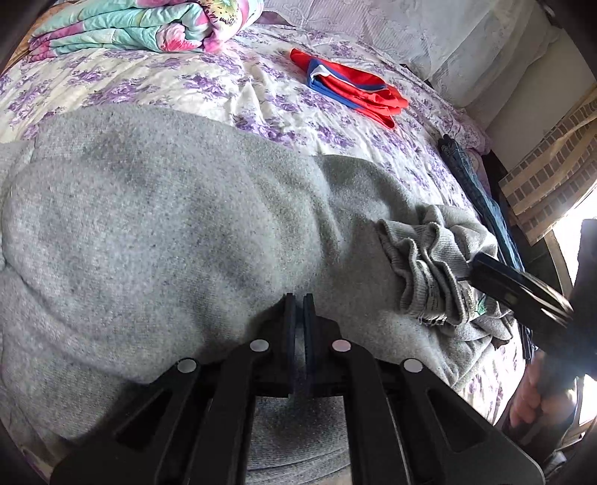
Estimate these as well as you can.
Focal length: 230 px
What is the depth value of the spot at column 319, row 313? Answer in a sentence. That's 12.0 cm.
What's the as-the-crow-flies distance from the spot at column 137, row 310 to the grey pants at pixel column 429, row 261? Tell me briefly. About 17.0 cm, straight-line.
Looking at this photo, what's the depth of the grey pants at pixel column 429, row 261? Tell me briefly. Roughly 14.2 cm from the viewpoint.
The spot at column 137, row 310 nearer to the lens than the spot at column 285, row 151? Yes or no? yes
